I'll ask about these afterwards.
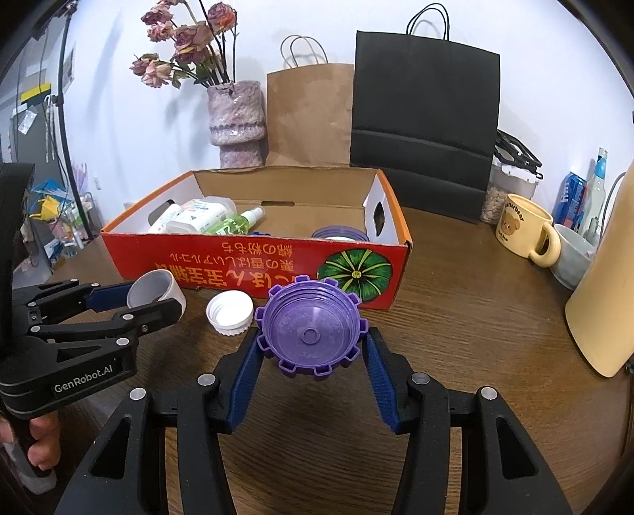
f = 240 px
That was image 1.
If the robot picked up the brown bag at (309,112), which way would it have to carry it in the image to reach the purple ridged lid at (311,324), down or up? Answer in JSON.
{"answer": "down"}
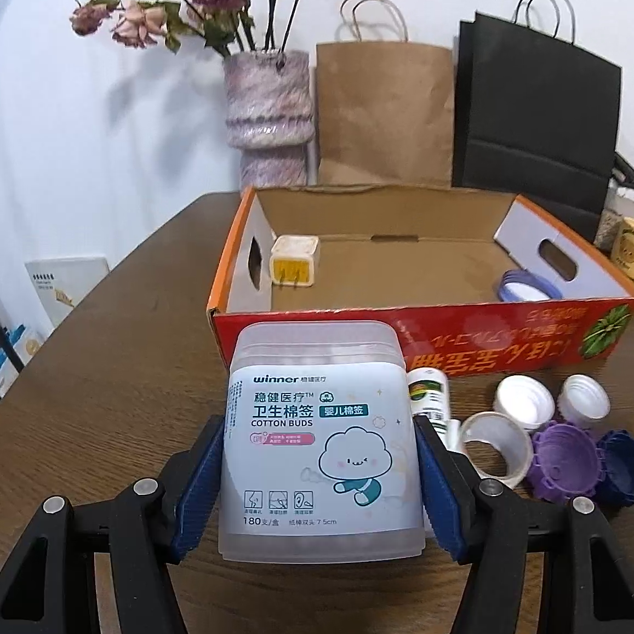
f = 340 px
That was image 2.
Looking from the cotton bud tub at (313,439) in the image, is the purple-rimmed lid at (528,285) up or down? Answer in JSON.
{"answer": "up"}
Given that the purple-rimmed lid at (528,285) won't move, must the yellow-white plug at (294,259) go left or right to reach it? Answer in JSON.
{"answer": "right"}
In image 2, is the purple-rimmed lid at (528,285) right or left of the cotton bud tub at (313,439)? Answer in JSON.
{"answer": "right"}
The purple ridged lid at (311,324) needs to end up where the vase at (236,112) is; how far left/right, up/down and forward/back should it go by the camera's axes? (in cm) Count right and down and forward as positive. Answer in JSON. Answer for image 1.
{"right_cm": -16.0, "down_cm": -35.5, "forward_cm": 29.7}
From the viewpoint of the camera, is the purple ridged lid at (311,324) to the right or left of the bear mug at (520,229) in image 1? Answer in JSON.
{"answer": "left"}
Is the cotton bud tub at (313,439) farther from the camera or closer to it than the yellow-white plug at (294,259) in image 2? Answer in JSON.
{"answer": "closer"}
